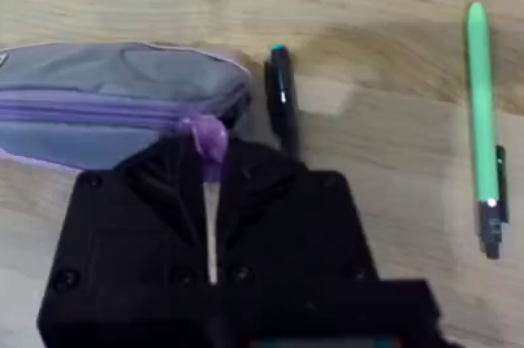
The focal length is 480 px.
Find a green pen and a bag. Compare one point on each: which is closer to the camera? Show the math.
Green pen: pixel (488, 152), depth: about 26.9 cm
Bag: pixel (65, 105), depth: about 22.9 cm
Depths: 22.9 < 26.9
Closer to the camera: bag
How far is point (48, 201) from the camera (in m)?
0.346
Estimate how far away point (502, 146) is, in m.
0.275
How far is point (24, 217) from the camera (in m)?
0.352
